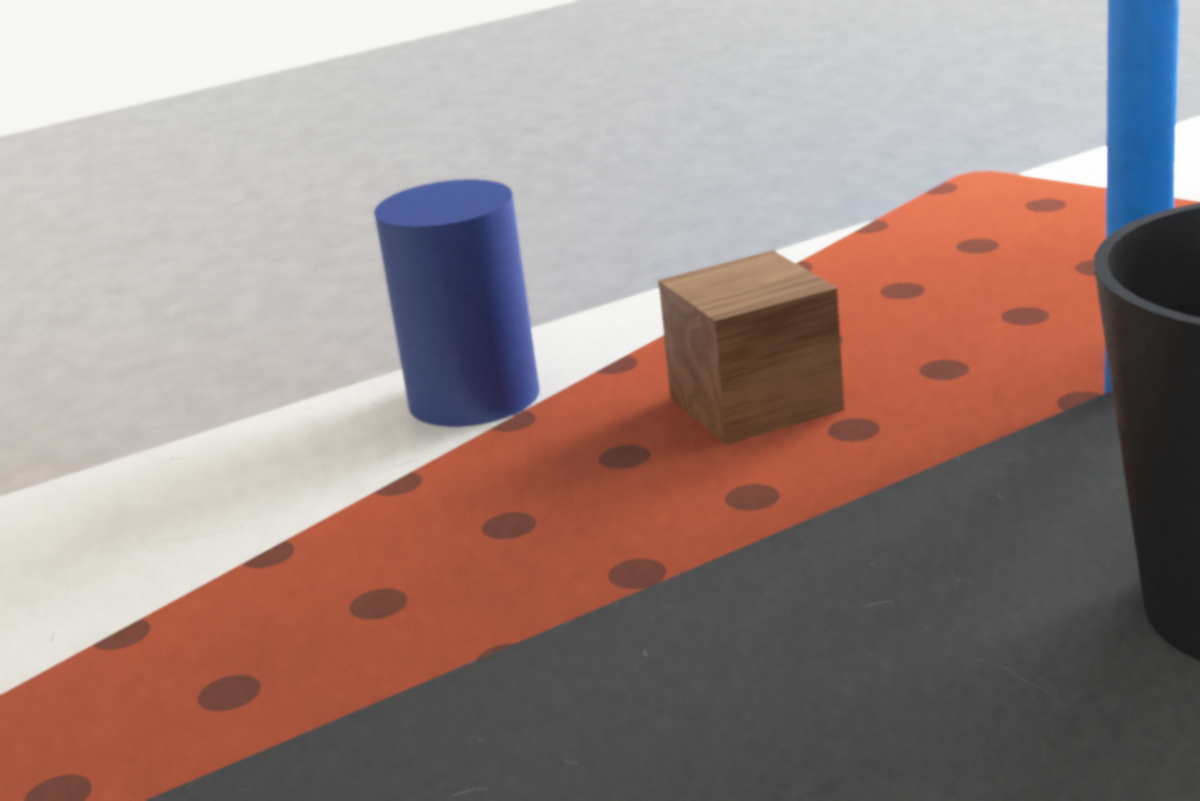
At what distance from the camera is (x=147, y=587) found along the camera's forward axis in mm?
515

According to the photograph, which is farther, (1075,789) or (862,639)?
(862,639)

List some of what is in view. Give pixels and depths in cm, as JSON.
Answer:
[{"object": "cylinder", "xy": [458, 301], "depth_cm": 57.1}]

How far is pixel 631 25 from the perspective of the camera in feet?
16.49

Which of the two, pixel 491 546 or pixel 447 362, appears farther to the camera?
pixel 447 362

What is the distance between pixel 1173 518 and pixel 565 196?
3.34 meters

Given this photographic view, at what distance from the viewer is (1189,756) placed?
376 millimetres

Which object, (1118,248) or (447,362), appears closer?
(1118,248)

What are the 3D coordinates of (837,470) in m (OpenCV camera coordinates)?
(0.071, 0.021, 0.529)

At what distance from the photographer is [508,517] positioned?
0.53 m

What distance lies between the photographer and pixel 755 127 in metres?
3.99

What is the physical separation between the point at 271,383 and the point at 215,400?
10.0cm

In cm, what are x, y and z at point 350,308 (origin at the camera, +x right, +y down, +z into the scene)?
(-46.0, -17.0, 324.7)

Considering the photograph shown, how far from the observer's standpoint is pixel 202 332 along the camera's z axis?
3219 millimetres

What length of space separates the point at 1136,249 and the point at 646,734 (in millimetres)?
161

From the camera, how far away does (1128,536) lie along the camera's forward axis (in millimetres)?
460

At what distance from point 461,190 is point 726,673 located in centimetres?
22.7

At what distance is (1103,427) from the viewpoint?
517 mm
